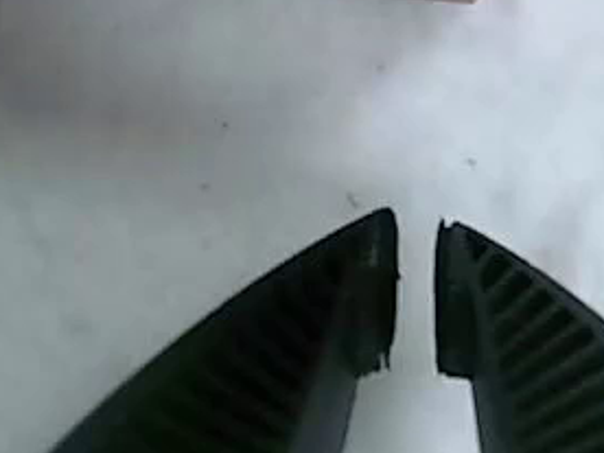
- Quick one: depth of the point at (x=349, y=250) (centimetres)? Roughly is fine.
- 13 cm.
- What's the depth of the point at (x=158, y=331) in this frame (centimetres)? Roughly is fine.
- 17 cm.
- Can you tell how far the point at (x=471, y=27) is from the camera (centimetres)? Roughly is fine.
- 16 cm.
- What is the distance between the point at (x=471, y=27) and the point at (x=349, y=250), measured point to point (centimetres)? Roughly is fine.
- 5 cm.
- Measure the straight-line distance from the point at (x=64, y=368) to the point at (x=515, y=165). I need it in centimetres. Roughly is fine.
- 8 cm.
- I want to know how far the point at (x=64, y=368) is from the camera. I need it in centimetres. Roughly is fine.
- 17 cm.
